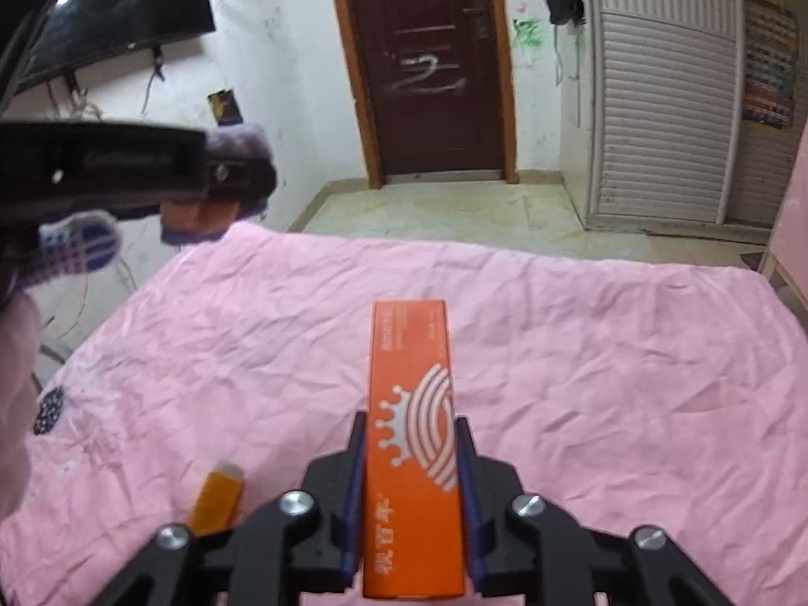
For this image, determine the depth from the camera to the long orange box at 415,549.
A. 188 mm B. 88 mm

B

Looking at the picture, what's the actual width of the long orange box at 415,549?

23 mm

